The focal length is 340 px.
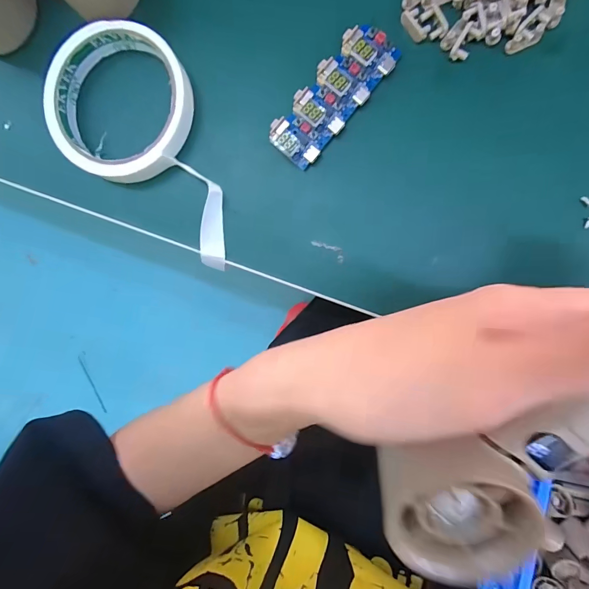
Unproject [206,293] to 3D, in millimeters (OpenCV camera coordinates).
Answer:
(-376, -5, 1475)

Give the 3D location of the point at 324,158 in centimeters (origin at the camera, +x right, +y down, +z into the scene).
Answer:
(1.9, -8.5, 21.5)

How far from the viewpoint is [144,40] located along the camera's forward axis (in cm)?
21.1

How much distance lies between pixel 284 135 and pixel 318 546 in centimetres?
28.4

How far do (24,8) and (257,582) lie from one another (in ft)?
1.273

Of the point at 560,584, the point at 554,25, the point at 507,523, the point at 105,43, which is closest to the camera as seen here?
the point at 507,523

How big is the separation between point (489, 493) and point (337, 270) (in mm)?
143

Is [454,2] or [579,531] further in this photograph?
[579,531]

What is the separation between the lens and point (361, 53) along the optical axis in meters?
0.194

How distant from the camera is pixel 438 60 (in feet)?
0.658

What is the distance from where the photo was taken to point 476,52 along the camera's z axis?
19.7 centimetres

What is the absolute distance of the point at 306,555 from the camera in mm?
241

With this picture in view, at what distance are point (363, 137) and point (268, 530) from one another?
0.263 metres

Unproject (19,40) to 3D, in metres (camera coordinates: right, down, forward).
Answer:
(-0.183, -0.169, 0.229)

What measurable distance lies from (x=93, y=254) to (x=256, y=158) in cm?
170.5

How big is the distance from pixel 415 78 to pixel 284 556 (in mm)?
312

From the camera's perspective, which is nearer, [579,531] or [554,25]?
[554,25]

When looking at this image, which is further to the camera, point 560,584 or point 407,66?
point 560,584

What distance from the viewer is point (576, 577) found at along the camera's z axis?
2.149 feet

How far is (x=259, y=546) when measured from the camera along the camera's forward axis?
0.216 meters

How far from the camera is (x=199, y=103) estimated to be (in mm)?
222

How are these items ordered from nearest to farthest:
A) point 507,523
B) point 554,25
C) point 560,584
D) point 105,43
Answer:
1. point 507,523
2. point 554,25
3. point 105,43
4. point 560,584

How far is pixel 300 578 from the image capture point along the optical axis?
0.228 m
